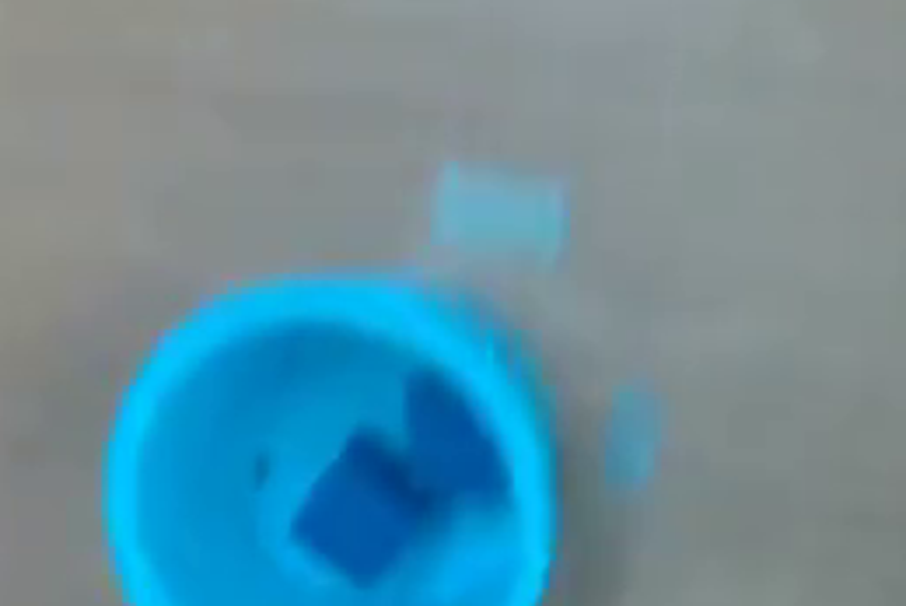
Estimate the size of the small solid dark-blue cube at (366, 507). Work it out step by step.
True span ≈ 3.0 cm
Edge pixels: (326, 561), (400, 463)
Apparent span = √((400 - 326)² + (561 - 463)²) = 123 px
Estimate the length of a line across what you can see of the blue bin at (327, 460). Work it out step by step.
True span ≈ 10.1 cm
Edge pixels: (106, 507), (554, 507)
Apparent span = 554 - 106 = 448 px
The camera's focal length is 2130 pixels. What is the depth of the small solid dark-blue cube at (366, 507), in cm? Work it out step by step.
Depth = focal length · true span / apparent span = 2130 · 3.0 / 123 = 52.0 cm
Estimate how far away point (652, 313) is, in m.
0.52
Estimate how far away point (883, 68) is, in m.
0.49
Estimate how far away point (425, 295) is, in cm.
50.0
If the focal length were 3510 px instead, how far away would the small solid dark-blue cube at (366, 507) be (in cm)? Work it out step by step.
Depth = focal length · true span / apparent span = 3510 · 3.0 / 123 = 85.6 cm
